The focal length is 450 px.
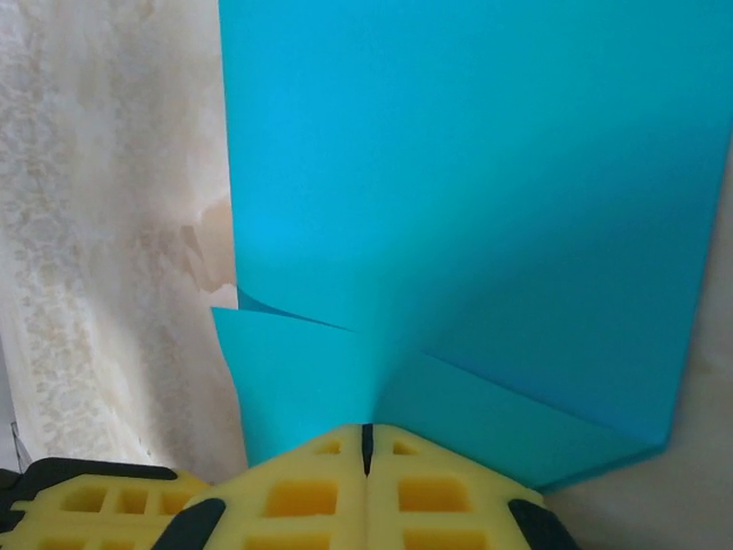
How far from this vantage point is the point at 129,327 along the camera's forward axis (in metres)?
0.20

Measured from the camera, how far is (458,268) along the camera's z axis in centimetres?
7.5

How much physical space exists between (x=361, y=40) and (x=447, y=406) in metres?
0.07

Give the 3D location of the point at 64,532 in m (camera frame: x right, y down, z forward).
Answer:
(-0.073, 0.061, 0.108)

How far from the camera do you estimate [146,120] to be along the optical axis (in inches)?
5.89

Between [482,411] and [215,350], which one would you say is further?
[215,350]

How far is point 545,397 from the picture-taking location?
0.07m

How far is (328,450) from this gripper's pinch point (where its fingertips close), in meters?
0.02

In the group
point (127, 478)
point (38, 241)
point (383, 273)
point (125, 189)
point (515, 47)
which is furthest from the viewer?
point (38, 241)

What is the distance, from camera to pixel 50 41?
207mm

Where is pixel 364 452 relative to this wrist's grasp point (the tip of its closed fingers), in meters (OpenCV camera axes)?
(-0.001, -0.005, -0.015)

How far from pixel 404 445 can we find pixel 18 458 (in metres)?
0.70

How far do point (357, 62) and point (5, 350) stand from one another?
23.52 inches

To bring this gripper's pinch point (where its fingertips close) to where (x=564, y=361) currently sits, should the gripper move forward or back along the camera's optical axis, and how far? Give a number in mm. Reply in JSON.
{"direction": "back", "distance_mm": 29}

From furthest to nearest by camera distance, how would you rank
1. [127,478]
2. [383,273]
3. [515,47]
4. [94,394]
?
1. [94,394]
2. [127,478]
3. [383,273]
4. [515,47]

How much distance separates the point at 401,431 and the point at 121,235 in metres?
0.15

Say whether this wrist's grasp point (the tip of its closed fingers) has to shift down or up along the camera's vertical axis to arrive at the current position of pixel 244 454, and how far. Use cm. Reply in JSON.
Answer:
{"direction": "down", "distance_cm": 1.9}

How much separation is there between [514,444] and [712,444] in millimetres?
26

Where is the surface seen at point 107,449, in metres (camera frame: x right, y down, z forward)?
(-0.151, 0.098, 0.259)

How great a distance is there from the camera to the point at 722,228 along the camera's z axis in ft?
0.17

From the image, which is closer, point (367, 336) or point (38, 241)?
point (367, 336)

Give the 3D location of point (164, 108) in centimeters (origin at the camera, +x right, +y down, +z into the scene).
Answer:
(-6.3, -5.3, 13.9)

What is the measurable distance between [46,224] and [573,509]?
311 mm

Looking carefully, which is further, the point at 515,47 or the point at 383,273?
the point at 383,273

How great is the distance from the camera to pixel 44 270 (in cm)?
29.7

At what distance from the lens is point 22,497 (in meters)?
0.12

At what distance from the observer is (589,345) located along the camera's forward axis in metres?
0.06
